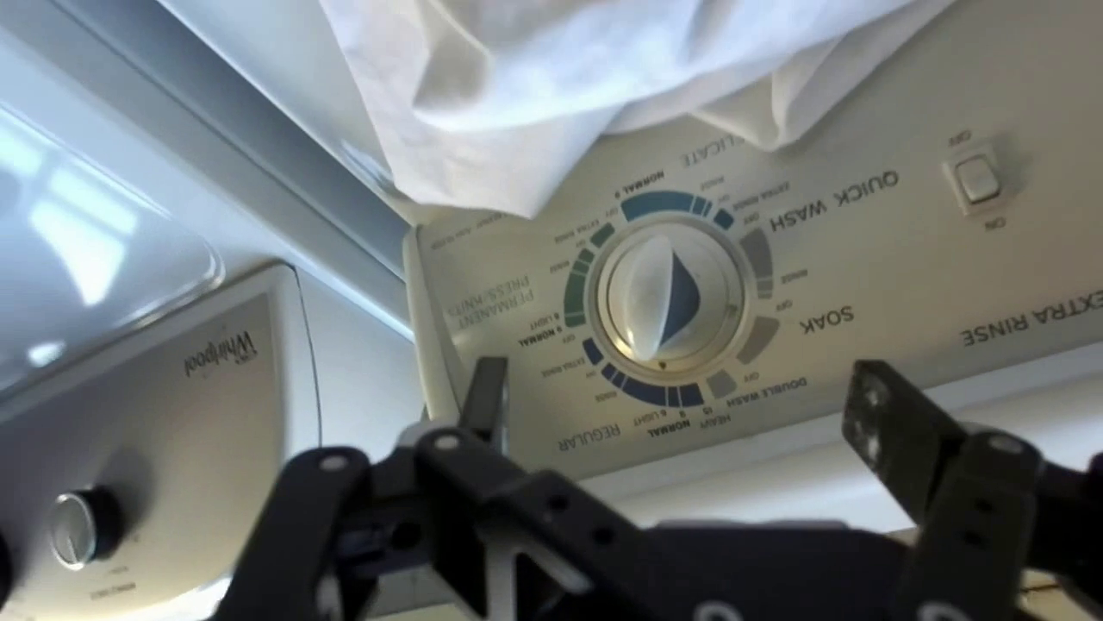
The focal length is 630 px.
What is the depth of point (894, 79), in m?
0.23
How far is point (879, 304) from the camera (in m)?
0.24
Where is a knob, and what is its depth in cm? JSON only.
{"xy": [86, 516], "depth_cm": 41.9}
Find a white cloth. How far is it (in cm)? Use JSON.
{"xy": [500, 80], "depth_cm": 16.6}
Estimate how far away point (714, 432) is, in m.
0.27
